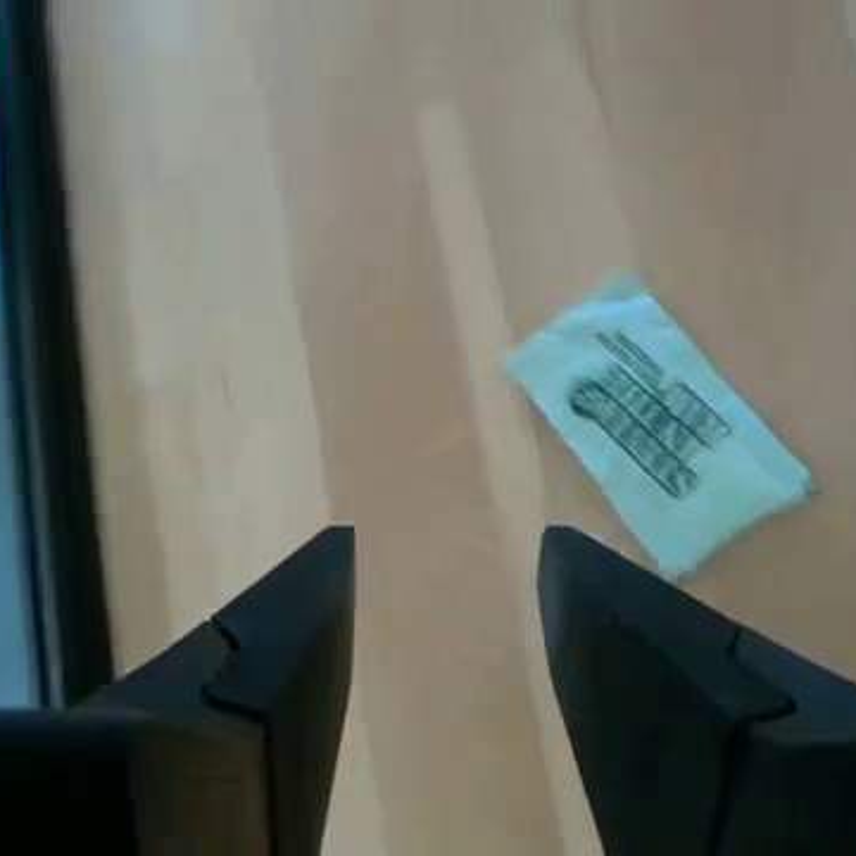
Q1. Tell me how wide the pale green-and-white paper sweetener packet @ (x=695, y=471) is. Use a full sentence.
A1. A gripper closing on the pale green-and-white paper sweetener packet @ (x=695, y=471) needs an opening of about 0.032 m.

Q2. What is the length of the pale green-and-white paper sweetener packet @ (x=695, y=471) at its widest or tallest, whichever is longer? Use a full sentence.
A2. The longest visible dimension of the pale green-and-white paper sweetener packet @ (x=695, y=471) is 0.059 m.

